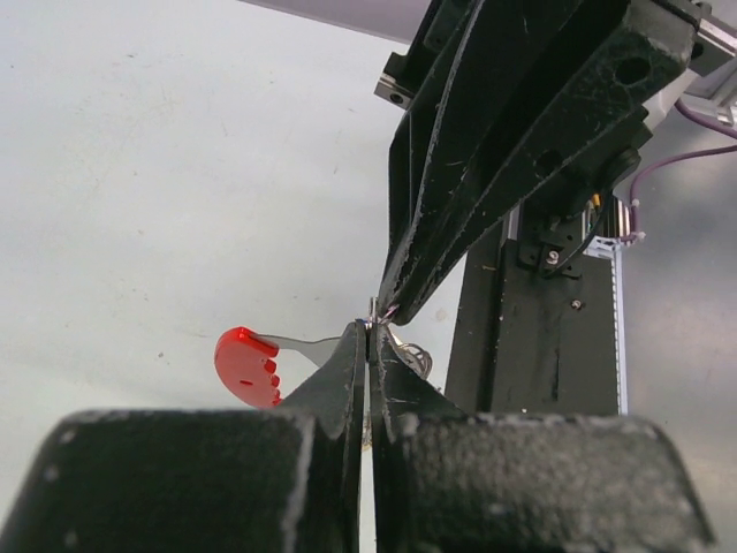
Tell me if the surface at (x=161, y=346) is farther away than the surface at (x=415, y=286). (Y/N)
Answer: Y
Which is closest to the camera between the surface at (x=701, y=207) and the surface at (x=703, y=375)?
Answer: the surface at (x=703, y=375)
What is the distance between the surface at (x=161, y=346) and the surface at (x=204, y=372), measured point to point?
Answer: 1.8 inches
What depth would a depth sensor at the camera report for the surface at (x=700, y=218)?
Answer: 21.5 inches
